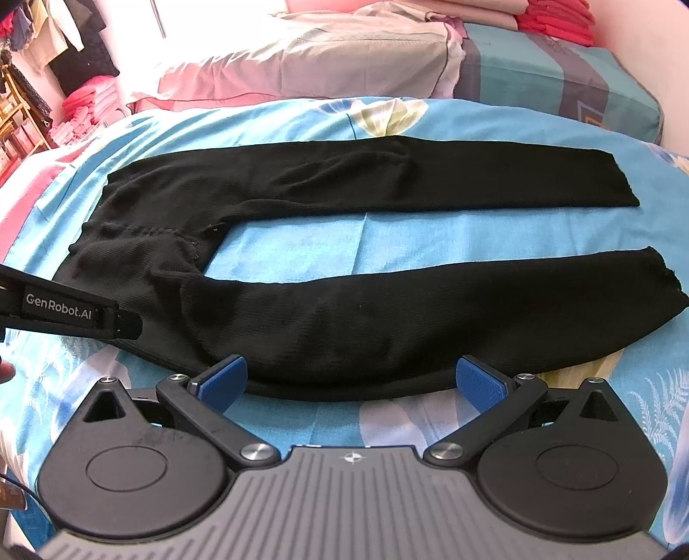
Question: So how far away from us is the floral bedsheet at (430, 241) in this picture?
Answer: 0.310 meters

